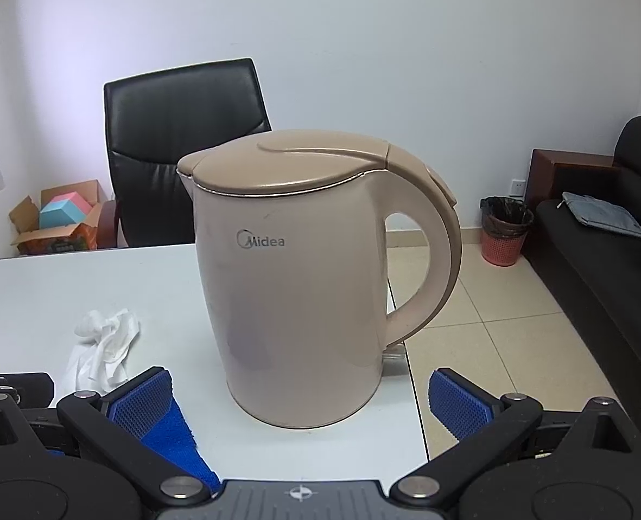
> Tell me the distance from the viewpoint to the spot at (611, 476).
Looks like 49 mm.
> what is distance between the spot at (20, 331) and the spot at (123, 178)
approx 699 mm
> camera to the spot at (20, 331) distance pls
451 mm or so.
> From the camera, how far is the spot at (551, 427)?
Looks like 78 mm.
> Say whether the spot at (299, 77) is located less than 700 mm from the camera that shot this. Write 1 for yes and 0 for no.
0
